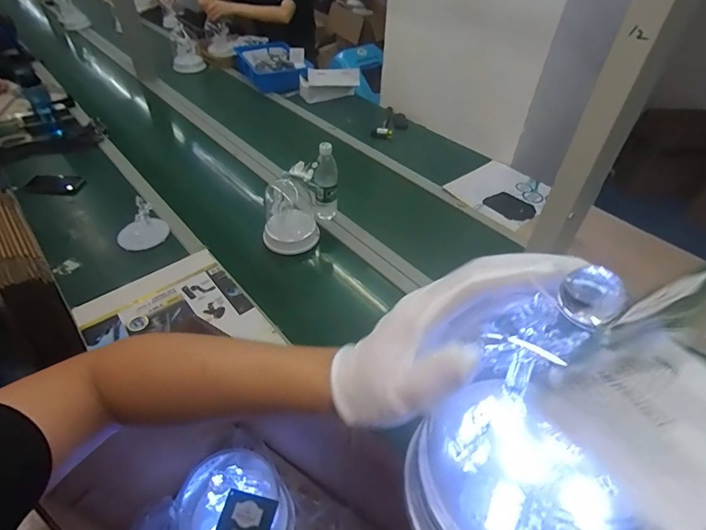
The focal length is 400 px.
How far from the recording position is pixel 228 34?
2.135 meters

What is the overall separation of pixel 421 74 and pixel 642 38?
1.390 m

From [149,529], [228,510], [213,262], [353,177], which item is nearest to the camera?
[228,510]

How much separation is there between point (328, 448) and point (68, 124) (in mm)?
1672

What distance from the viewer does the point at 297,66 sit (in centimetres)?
189.9

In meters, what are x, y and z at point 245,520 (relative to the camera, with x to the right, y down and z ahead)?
(-0.121, 0.288, 0.452)

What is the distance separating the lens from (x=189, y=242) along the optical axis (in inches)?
54.13

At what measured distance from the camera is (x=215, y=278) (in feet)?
3.338

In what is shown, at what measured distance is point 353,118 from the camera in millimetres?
1665

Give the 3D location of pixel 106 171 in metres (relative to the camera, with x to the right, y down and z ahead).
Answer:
(-0.823, -0.311, 1.340)

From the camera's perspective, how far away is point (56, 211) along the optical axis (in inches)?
48.51

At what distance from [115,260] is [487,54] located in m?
1.588

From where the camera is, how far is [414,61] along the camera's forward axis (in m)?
1.652

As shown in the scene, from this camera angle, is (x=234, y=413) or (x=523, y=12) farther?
(x=523, y=12)

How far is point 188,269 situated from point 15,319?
29.62 inches

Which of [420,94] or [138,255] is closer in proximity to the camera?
[138,255]

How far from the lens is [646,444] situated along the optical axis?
0.473ft

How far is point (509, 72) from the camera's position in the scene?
5.664 feet

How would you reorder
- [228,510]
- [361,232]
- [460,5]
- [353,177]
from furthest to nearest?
[353,177] → [460,5] → [361,232] → [228,510]

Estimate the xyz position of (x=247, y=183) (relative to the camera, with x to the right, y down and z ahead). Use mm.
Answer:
(-410, -317, 1565)

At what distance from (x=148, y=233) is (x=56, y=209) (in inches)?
15.09

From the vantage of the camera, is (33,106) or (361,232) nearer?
(361,232)

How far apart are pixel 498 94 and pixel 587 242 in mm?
1012
